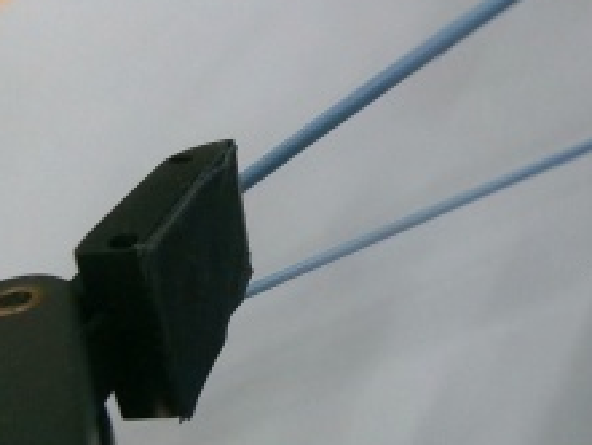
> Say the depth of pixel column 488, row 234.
The camera is 24.2 centimeters from pixel column 488, row 234.
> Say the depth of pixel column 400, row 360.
The camera is 22.2 centimeters from pixel column 400, row 360.
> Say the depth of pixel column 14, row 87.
The camera is 33.1 centimeters from pixel column 14, row 87.
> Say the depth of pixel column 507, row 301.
The camera is 22.6 centimeters from pixel column 507, row 301.
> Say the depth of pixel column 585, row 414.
The camera is 19.9 centimeters from pixel column 585, row 414.
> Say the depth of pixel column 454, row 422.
The camera is 20.7 centimeters from pixel column 454, row 422.
